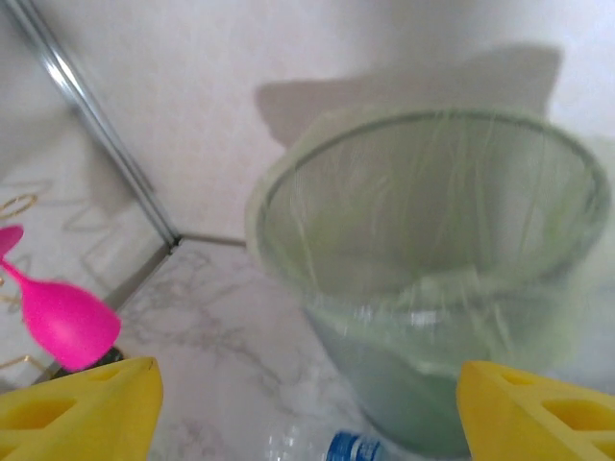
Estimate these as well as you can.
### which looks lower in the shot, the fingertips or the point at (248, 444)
The point at (248, 444)

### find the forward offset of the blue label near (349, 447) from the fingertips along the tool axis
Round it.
Approximately 18 cm

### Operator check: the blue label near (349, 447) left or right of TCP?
Right

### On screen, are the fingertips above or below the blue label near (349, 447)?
Above

